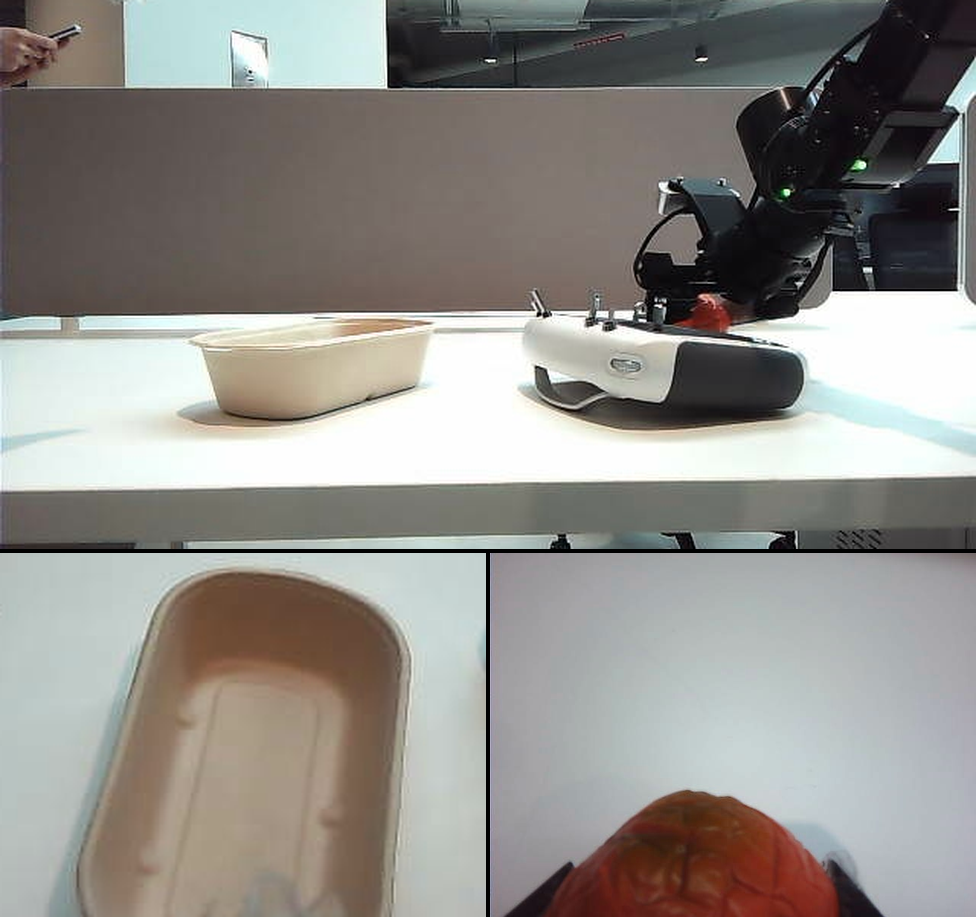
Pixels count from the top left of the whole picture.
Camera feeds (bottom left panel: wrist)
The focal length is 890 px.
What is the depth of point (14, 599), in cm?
43.3
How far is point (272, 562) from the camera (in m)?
0.476
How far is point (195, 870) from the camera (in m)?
0.364
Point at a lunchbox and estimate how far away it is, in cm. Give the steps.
Position in the image: (398, 719)
Opposite edges: (95, 787), (399, 816)
Size in the image = √((399 − 95)² + (816 − 787)²) = 305 px
Real size ≈ 11.6 cm
Distance = focal length × real size / size in the image = 890 × 11.6 / 305 = 33.8 cm
